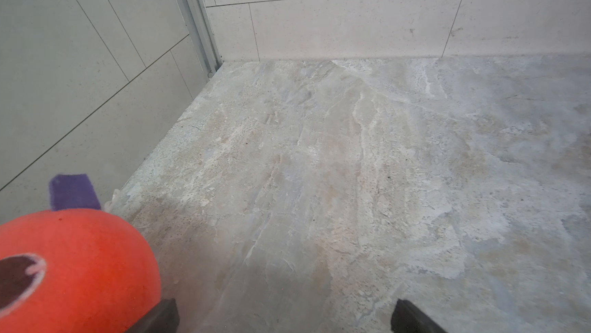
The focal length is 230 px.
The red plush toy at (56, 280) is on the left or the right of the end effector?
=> Hmm, left.
